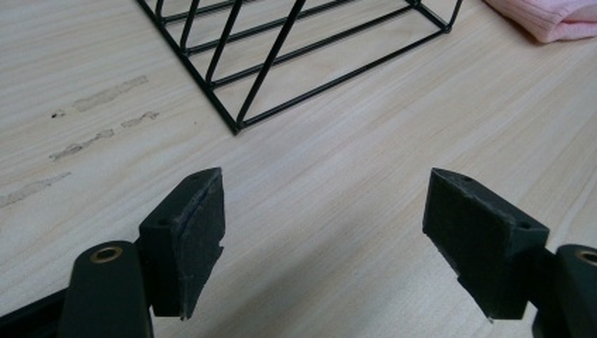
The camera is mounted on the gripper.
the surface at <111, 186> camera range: 142mm
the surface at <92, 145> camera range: 150mm
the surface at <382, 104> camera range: 192mm
